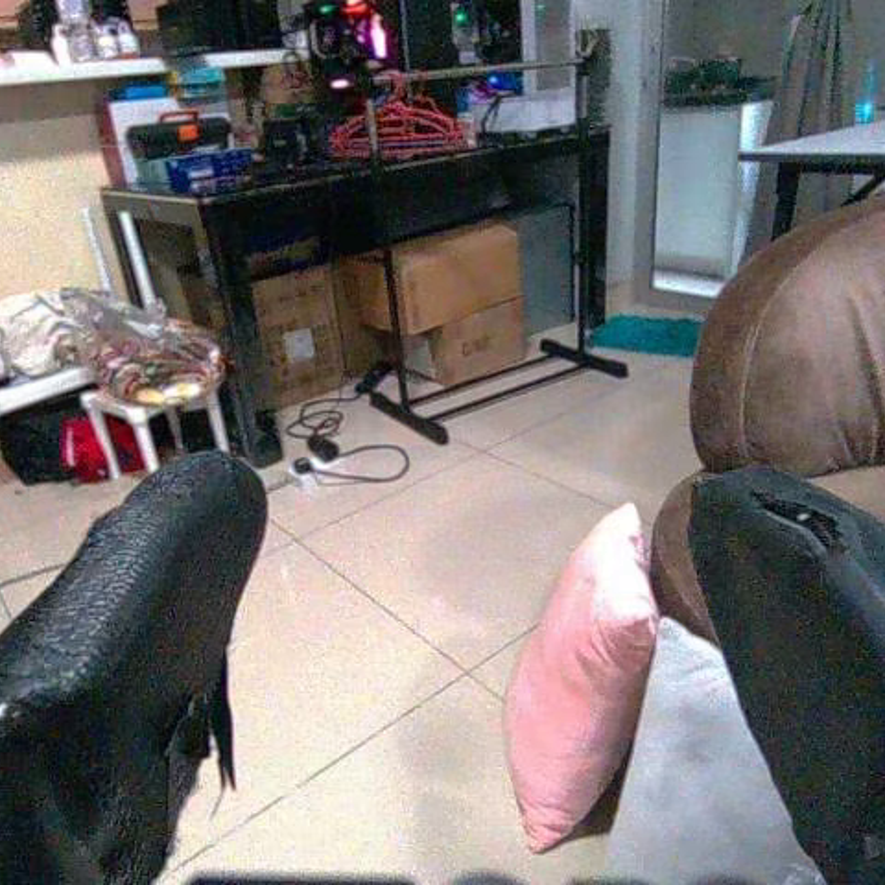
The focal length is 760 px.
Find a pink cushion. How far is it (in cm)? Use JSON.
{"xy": [574, 696], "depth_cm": 90.0}
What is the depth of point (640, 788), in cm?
70.6
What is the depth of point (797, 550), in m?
0.078
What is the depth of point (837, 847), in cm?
7.4
